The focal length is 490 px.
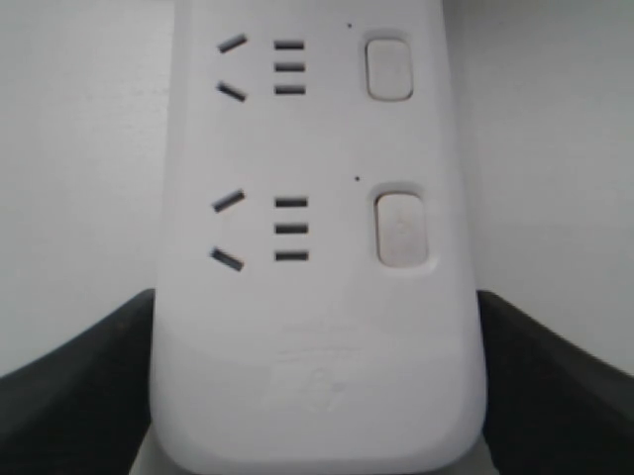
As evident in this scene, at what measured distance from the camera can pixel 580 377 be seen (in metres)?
0.08

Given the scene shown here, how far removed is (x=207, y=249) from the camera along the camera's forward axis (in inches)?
4.04

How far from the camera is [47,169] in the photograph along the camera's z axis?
0.473 feet

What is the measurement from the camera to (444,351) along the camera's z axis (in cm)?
9.9

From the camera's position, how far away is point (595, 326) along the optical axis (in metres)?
0.14

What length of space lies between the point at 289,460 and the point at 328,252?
4.0cm

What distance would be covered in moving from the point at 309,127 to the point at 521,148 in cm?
7.7

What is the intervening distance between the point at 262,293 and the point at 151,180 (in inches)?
2.51

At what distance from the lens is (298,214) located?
0.347 feet

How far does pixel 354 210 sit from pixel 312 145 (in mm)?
18

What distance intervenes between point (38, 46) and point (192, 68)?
7.4cm

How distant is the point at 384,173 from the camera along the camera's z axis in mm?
109

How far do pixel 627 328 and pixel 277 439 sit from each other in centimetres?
10.6

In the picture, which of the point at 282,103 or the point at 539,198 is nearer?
the point at 282,103

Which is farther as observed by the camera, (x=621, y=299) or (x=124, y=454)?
(x=621, y=299)

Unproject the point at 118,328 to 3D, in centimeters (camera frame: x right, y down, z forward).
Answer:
(-3.8, 2.1, 9.4)

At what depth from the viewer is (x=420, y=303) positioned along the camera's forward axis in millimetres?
102

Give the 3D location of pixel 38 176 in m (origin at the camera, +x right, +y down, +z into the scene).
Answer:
(-0.081, -0.011, 0.144)

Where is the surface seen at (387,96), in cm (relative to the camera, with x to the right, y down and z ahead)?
(1.7, -2.8, 11.5)

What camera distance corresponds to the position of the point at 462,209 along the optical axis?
11.0 cm

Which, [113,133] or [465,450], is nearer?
[465,450]
